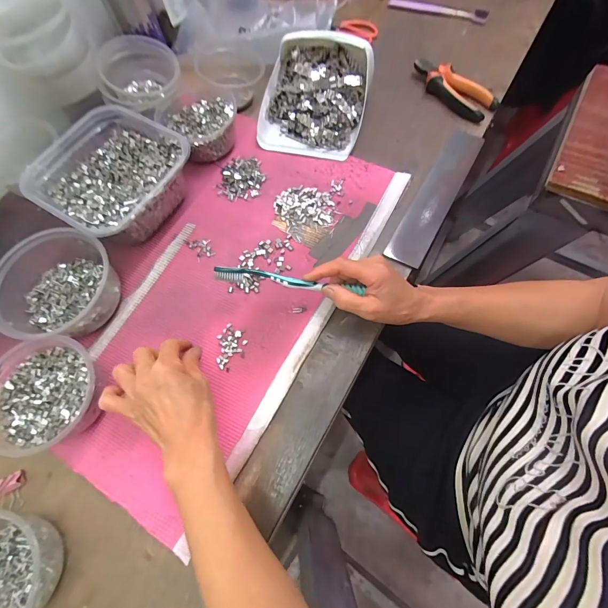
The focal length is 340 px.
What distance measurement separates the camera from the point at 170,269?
1.470ft

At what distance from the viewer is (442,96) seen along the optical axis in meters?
0.54

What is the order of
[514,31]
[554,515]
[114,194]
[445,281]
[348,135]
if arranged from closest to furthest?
[554,515]
[114,194]
[348,135]
[514,31]
[445,281]

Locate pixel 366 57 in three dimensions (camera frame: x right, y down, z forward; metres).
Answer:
(0.092, -0.361, 0.493)

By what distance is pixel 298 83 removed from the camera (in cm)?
50.3

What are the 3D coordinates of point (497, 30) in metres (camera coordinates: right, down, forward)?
(0.352, -0.499, 0.614)

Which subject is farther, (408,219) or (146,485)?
(408,219)

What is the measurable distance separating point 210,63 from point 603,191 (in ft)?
2.16

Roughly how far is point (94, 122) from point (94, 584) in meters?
0.56

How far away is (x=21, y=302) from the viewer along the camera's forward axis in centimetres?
41.5

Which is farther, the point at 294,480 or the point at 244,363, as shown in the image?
the point at 244,363

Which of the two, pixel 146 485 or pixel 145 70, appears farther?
pixel 145 70

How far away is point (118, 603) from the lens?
0.33m

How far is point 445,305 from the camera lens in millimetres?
378

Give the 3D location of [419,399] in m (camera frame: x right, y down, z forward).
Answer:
(0.199, 0.165, 0.580)

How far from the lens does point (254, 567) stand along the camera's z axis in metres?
0.26

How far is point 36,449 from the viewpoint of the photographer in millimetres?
318

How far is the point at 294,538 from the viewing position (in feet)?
3.06

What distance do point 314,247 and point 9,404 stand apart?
378 mm

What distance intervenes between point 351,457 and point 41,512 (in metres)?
0.81

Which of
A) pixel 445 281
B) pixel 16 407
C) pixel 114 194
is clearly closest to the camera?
pixel 16 407

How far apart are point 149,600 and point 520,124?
5.086ft

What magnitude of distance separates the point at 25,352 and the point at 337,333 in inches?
13.56
